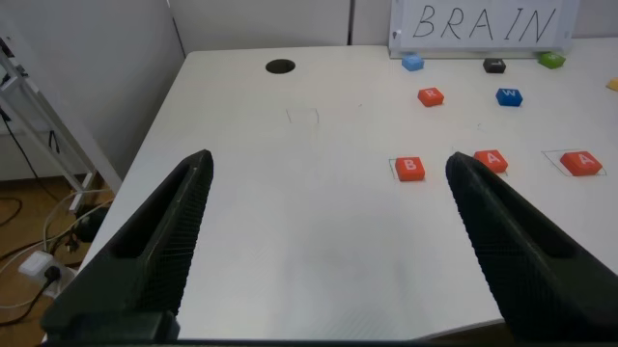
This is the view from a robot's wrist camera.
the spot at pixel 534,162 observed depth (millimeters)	416
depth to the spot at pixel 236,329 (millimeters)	279
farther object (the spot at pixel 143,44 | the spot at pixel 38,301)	spot at pixel 38,301
